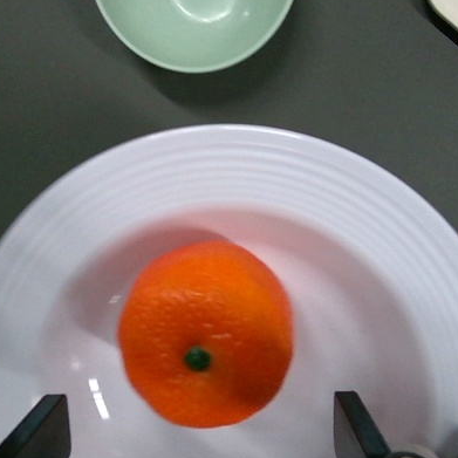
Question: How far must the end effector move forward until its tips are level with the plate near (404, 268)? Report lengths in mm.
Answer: About 25 mm

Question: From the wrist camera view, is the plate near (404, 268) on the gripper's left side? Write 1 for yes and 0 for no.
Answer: 0

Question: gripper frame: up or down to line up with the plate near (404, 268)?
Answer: Up

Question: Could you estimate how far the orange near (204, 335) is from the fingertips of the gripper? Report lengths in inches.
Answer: About 1.3 in

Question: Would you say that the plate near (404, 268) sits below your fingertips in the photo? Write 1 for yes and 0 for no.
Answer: 0

